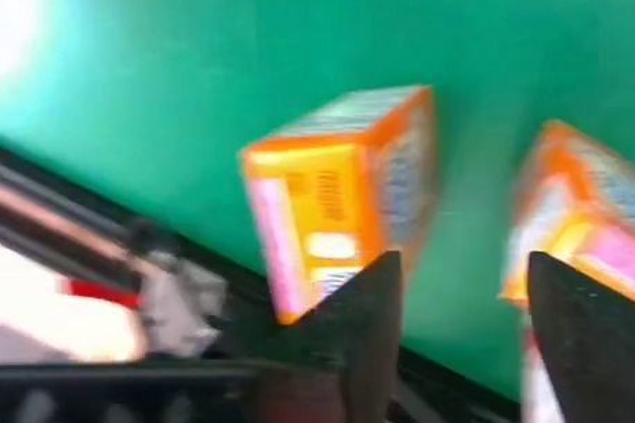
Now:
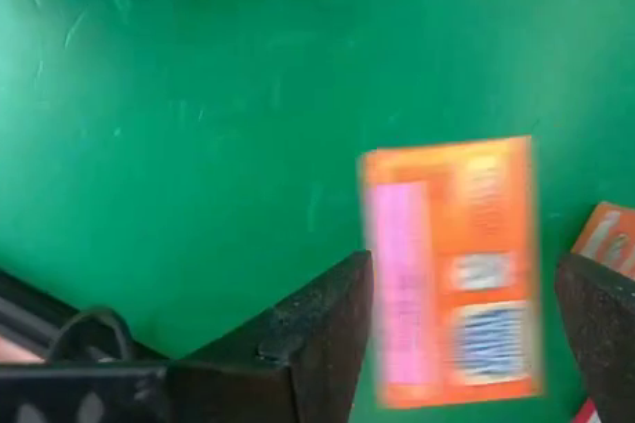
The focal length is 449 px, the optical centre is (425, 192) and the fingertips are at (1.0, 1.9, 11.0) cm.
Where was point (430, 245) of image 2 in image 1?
[293, 224]
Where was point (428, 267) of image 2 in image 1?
[294, 238]
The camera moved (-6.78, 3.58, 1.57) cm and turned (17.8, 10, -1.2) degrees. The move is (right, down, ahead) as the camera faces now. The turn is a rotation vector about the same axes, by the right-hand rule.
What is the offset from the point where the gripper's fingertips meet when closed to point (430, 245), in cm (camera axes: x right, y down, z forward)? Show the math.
Match in image 1: (293, 224)
Lens distortion: small
Corrected for the turn = (293, 224) rotated by (-17.8, -10, 1.2) degrees = (185, 377)
Shift in x = 185 - 430 = -245 px
Pixels from centre = 185 - 425 = -240 px
Depth = (focal length * move right - pixels from centre * move ahead) / shift = (449 * (-6.78) - (-240) * 1.57) / (-245) = (-3044.22 - (-376.8)) / (-245) = -2667.42 / (-245) = 10.9 cm
Right of the camera = (x - centre x) * depth / focal length = (430 - 425) * 10.9 / 449 = 0.1 cm
Down from the camera = (y - centre y) * depth / focal length = (245 - 192) * 10.9 / 449 = 1.3 cm
From the fingertips = (right, down, depth) - fingertips = (0.1, 1.3, 10.9) - (1.0, 1.9, 11.0) = (-0.9, -0.6, -0.1) cm
Between the fingers? yes
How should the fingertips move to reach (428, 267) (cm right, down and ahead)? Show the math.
Match in image 1: (294, 238)
Lens distortion: small
Corrected for the turn = (294, 238) rotated by (-17.8, -10, 1.2) degrees = (184, 394)
Shift in x = 184 - 428 = -244 px
Pixels from centre = 184 - 425 = -241 px
Depth = (focal length * move right - pixels from centre * move ahead) / shift = (449 * (-6.78) - (-241) * 1.57) / (-244) = (-3044.22 - (-378.37)) / (-244) = -2665.85 / (-244) = 10.9 cm
Right of the camera = (x - centre x) * depth / focal length = (428 - 425) * 10.9 / 449 = 0.1 cm
Down from the camera = (y - centre y) * depth / focal length = (267 - 192) * 10.9 / 449 = 1.8 cm
From the fingertips = (right, down, depth) - fingertips = (0.1, 1.8, 10.9) - (1.0, 1.9, 11.0) = (-0.9, -0.1, -0.1) cm
Between the fingers? yes
